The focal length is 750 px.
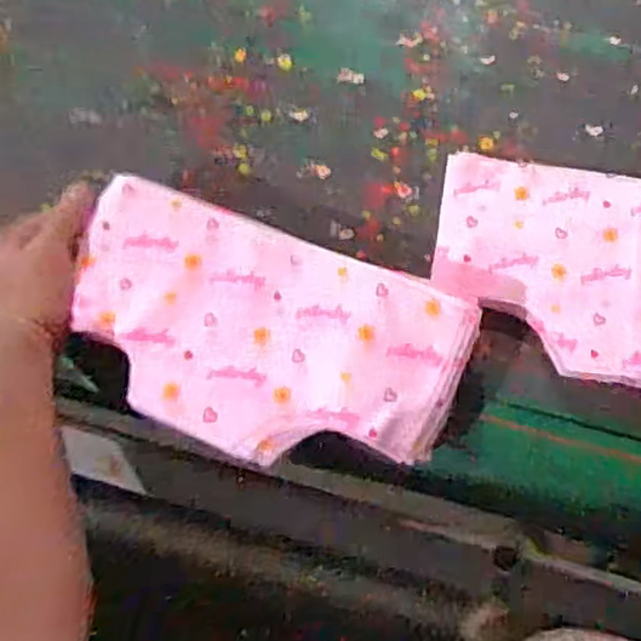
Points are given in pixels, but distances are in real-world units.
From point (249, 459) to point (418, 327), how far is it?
147 millimetres

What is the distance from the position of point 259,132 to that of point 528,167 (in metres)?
0.25

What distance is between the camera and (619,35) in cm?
64.5

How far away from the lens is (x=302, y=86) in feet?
2.32

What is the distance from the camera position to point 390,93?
68.7 cm

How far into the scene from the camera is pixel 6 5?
2.560 ft

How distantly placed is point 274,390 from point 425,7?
0.39 meters

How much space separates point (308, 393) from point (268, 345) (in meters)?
0.05

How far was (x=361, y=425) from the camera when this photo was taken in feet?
1.83

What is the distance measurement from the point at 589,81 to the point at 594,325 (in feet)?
0.78

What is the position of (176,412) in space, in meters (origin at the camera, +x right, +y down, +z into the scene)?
(-0.096, 0.059, 0.579)

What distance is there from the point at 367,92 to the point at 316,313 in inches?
9.37

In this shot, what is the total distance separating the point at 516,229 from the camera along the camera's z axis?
0.61 m

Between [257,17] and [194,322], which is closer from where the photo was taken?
[194,322]

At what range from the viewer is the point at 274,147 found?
0.70m

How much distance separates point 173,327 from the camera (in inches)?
23.79

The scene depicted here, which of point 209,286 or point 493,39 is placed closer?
point 209,286

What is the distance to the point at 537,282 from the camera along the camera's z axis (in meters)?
0.60

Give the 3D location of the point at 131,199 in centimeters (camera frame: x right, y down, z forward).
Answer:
(-14.5, -9.9, 62.6)

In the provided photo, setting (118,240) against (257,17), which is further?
(257,17)

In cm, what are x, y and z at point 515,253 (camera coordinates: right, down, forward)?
(16.2, -5.5, 61.1)
